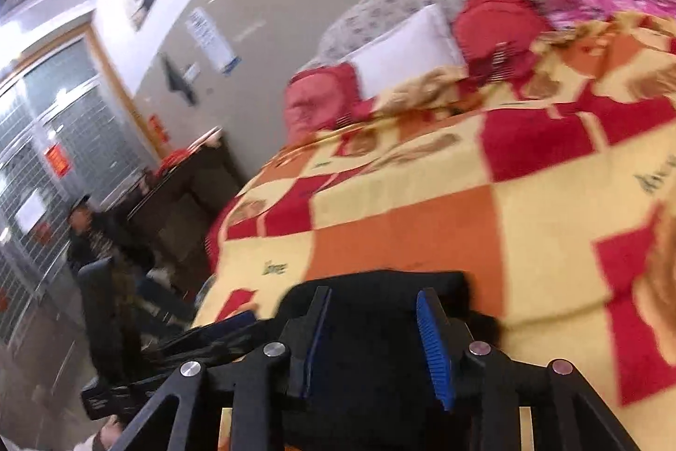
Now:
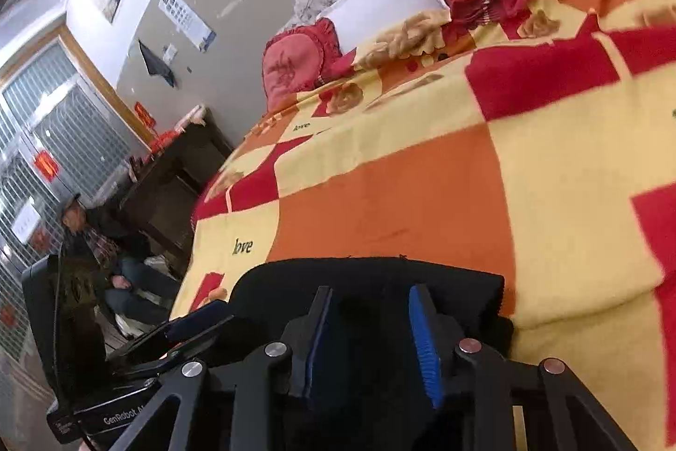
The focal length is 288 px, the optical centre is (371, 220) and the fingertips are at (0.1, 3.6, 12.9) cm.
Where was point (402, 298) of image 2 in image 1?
[409, 302]
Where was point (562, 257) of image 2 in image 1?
[540, 281]
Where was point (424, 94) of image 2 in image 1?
[444, 155]
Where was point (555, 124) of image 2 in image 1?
[543, 186]
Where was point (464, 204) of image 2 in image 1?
[471, 244]
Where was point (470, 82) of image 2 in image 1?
[481, 149]
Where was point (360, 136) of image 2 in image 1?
[390, 186]
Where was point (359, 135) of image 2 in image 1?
[389, 184]
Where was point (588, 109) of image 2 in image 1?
[570, 174]
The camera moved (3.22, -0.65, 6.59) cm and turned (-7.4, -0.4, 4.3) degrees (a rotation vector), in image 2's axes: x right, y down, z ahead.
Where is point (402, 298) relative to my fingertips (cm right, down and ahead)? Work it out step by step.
In image 1: (409, 302)
Lens distortion: too large to triangulate
Depth: about 13.3 cm
Right of the camera = (x - centre x) * depth / focal length = (402 - 371) * 13.3 / 288 = 1.4 cm
Down from the camera = (y - centre y) * depth / focal length = (298 - 220) * 13.3 / 288 = 3.6 cm
From the fingertips = (right, down, depth) - fingertips = (1.4, 3.6, 13.3) - (0.1, 3.6, 12.9) = (1.3, 0.0, 0.4) cm
Between the fingers? yes
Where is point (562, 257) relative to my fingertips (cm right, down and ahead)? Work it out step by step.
In image 1: (540, 281)
Lens distortion: too large to triangulate
Depth: about 12.8 cm
Right of the camera: about 10.2 cm
Down from the camera: about 2.0 cm
From the fingertips = (right, down, depth) - fingertips = (10.2, 2.0, 12.8) - (0.1, 3.6, 12.9) = (10.1, -1.6, -0.1) cm
Between the fingers? no
